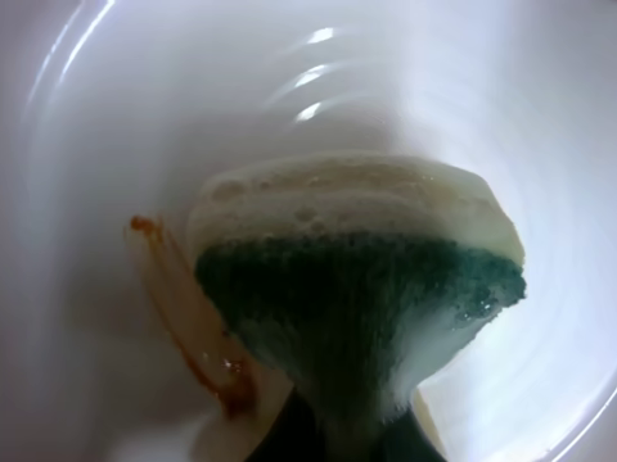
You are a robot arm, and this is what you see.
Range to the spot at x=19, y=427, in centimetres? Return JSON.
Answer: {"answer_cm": 8.9}
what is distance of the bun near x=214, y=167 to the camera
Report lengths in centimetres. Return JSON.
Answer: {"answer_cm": null}
